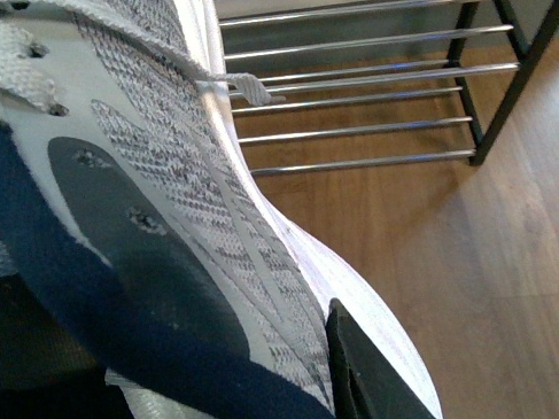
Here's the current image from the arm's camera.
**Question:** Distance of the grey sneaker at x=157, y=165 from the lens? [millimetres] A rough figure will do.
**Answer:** 80 mm

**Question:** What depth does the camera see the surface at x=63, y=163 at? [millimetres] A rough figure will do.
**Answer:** 67 mm

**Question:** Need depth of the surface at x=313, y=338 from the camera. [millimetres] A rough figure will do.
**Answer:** 81 mm

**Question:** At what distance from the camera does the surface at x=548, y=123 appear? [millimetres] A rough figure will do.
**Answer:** 655 mm

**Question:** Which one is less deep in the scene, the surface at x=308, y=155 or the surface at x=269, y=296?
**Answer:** the surface at x=269, y=296

